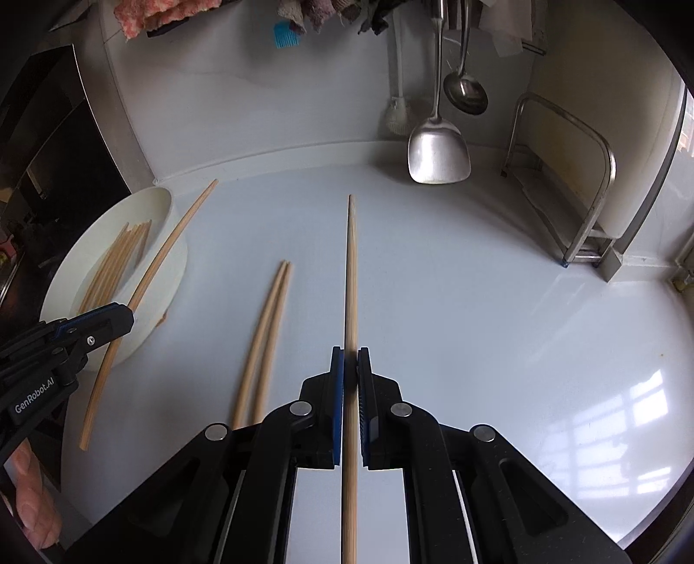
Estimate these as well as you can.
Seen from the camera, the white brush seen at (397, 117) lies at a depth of 32.8 centimeters.
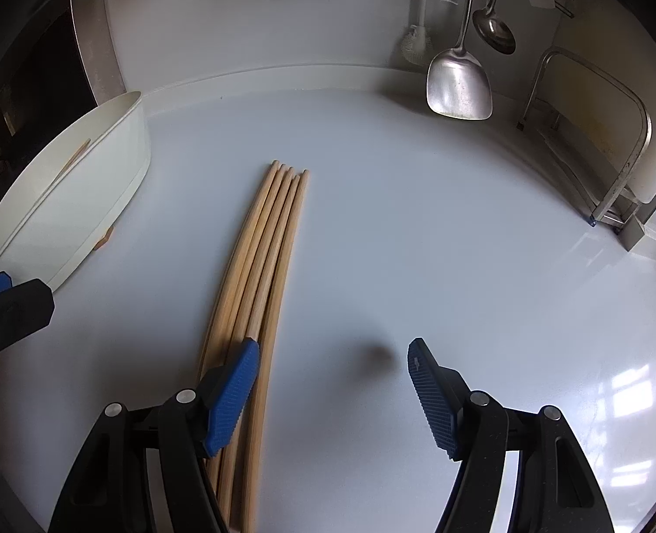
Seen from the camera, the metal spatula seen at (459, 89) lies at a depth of 23.8 centimeters.
